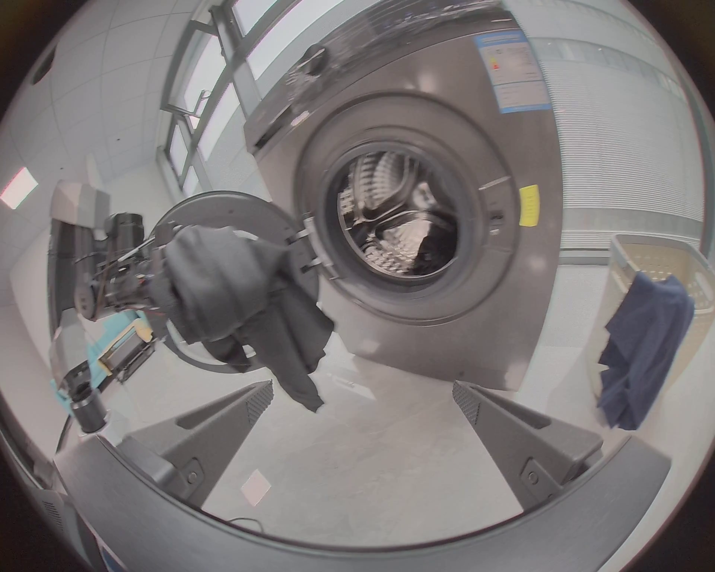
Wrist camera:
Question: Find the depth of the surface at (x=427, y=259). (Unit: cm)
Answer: 48 centimeters.

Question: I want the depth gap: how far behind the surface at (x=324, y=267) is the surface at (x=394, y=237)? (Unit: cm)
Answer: Roughly 17 centimeters.

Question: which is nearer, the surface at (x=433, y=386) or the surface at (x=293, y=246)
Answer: The surface at (x=293, y=246) is closer.

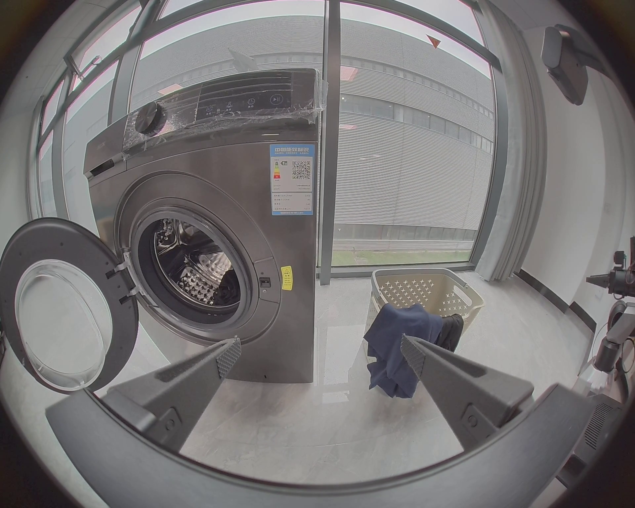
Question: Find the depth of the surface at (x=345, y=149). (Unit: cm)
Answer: 88 centimeters.

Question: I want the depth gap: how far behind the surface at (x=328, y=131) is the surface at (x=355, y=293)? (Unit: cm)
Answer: Roughly 30 centimeters.

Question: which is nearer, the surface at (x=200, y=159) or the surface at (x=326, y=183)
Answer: The surface at (x=200, y=159) is closer.

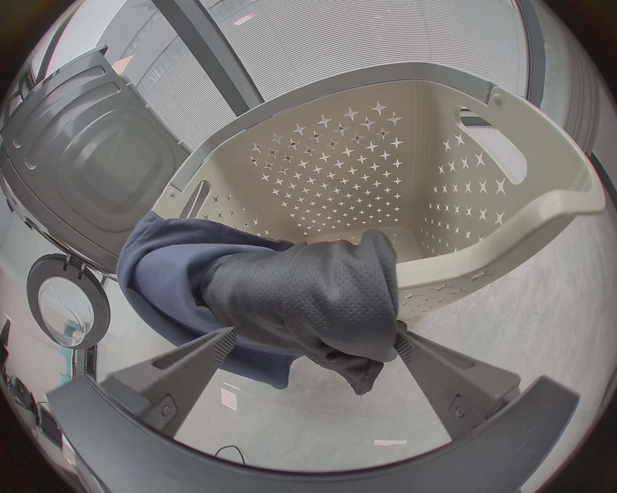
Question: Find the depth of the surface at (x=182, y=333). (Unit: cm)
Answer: 10 centimeters.

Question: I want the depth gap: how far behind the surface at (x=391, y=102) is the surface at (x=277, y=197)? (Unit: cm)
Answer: Roughly 18 centimeters.

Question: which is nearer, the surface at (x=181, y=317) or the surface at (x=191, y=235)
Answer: The surface at (x=181, y=317) is closer.

